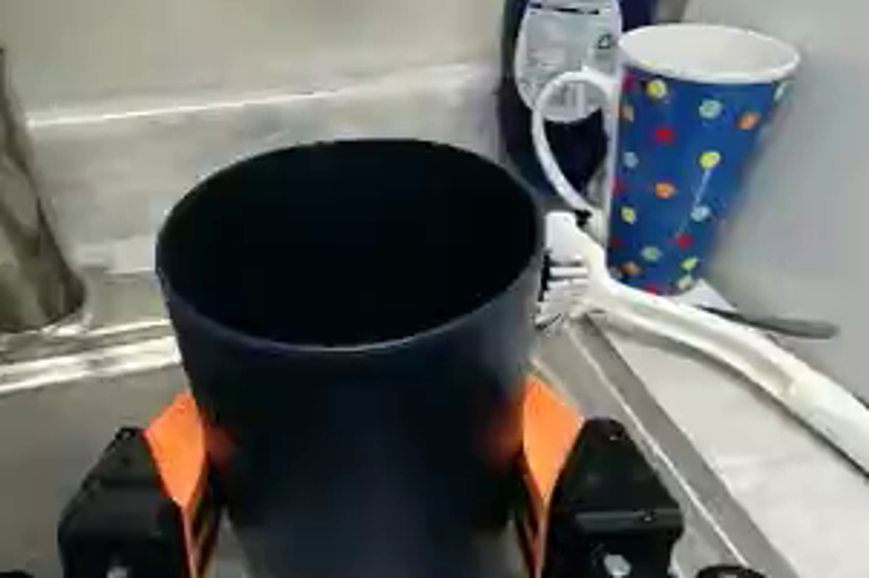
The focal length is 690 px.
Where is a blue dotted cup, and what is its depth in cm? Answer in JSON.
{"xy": [700, 87], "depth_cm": 33.6}
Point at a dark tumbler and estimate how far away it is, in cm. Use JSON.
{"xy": [349, 286], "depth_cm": 17.7}
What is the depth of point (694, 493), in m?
0.310
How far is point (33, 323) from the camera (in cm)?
37.4
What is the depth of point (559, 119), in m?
0.424
